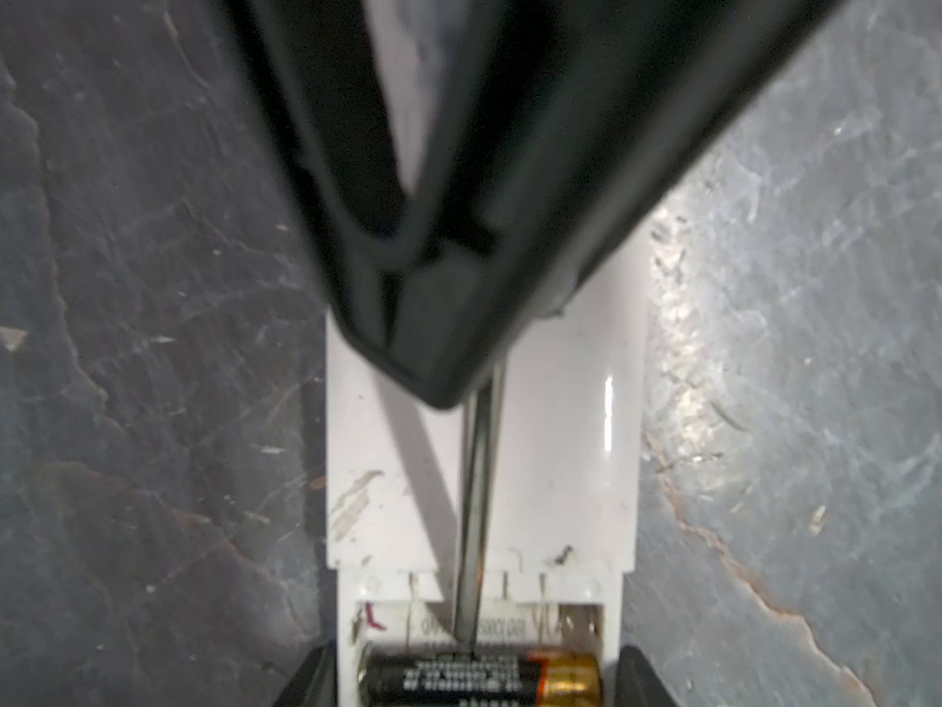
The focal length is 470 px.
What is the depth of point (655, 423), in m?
0.10
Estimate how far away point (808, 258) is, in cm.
9.8
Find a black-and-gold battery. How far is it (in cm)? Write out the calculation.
Pixel: (534, 686)
Edge pixels: (358, 679), (601, 687)
Size in the image = sqrt((601 - 358)**2 + (687 - 679)**2) = 243 px
True size ~ 4.3 cm
Distance = focal length * true size / size in the image = 470 * 4.3 / 243 = 8.3 cm
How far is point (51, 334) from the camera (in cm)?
9.3
